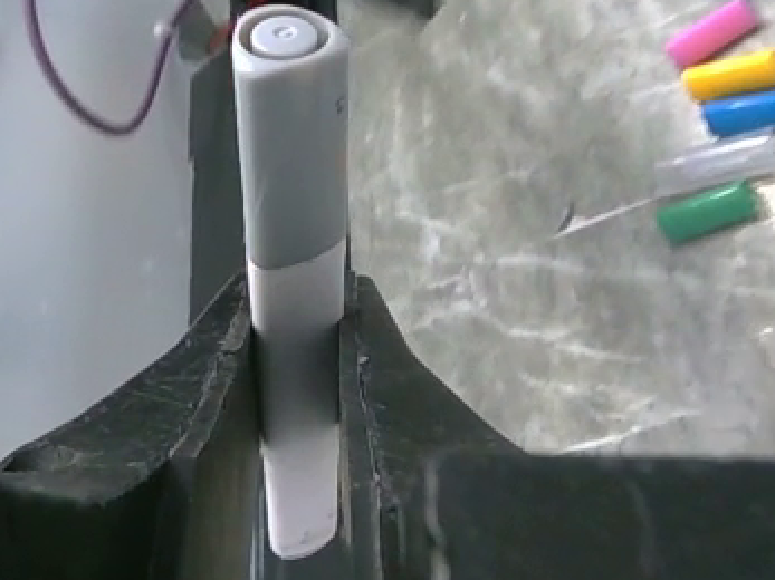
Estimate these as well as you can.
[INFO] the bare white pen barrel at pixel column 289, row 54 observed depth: 8.6 cm.
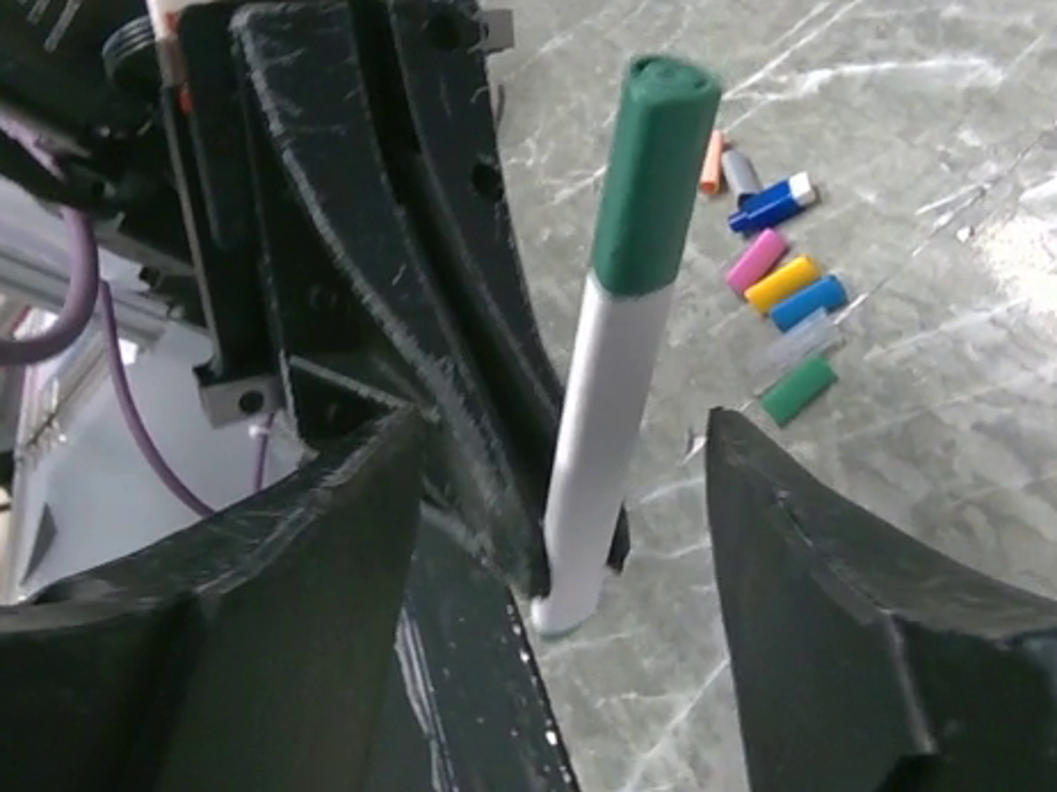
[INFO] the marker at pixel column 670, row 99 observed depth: 10.3 cm.
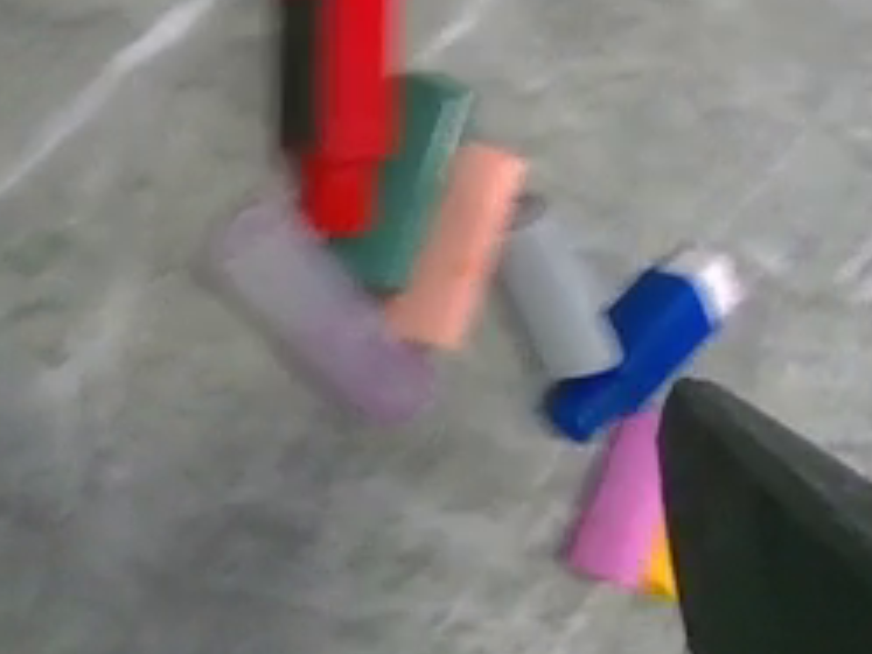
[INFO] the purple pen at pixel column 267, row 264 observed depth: 18.9 cm.
